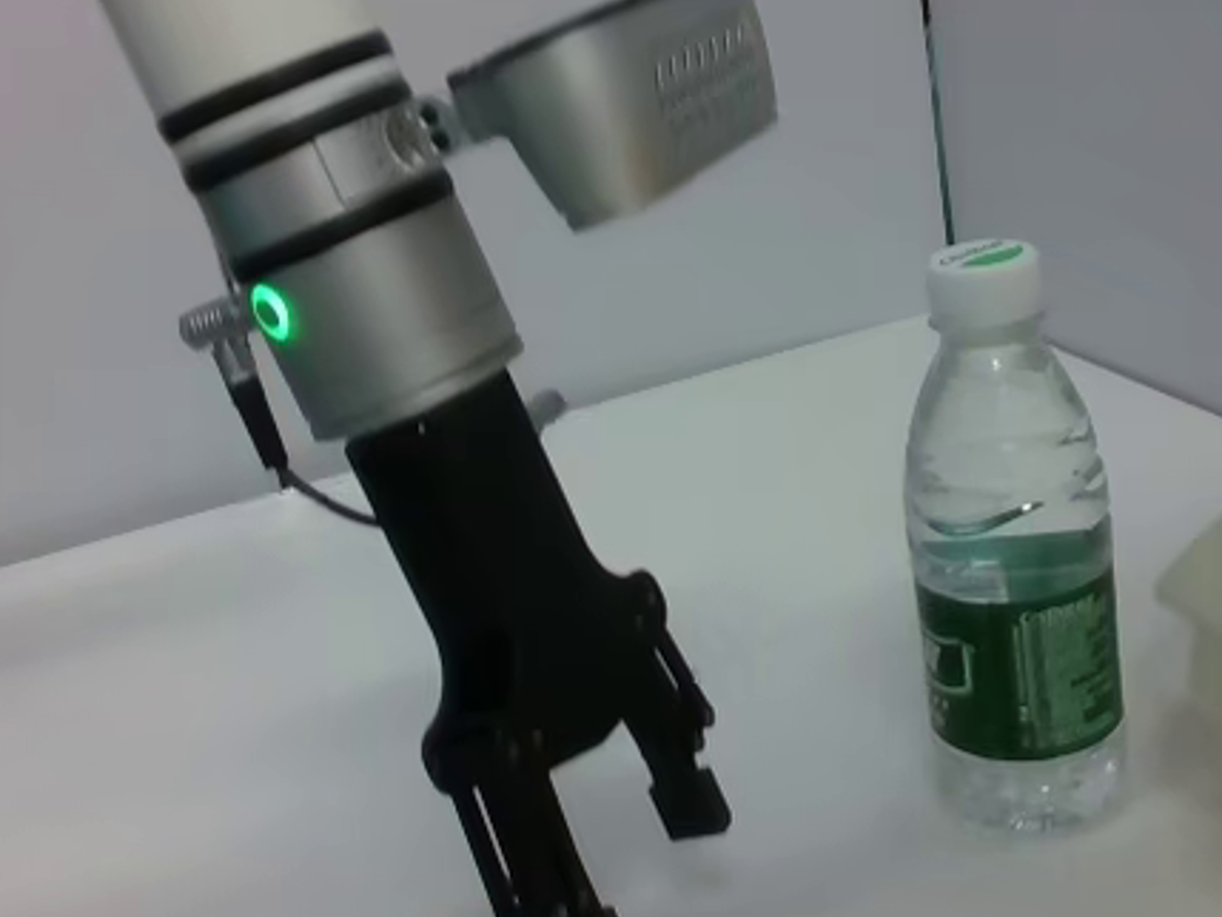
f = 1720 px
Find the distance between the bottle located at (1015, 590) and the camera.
Approximately 491 mm.
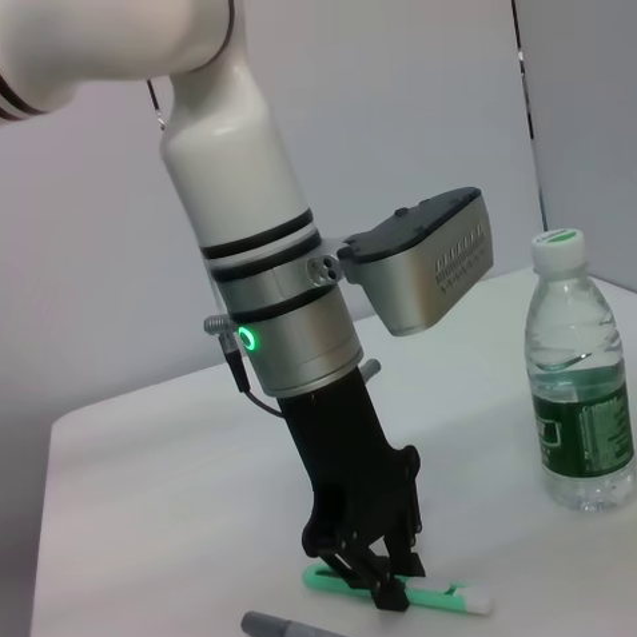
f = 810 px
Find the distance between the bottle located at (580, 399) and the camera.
Approximately 482 mm.
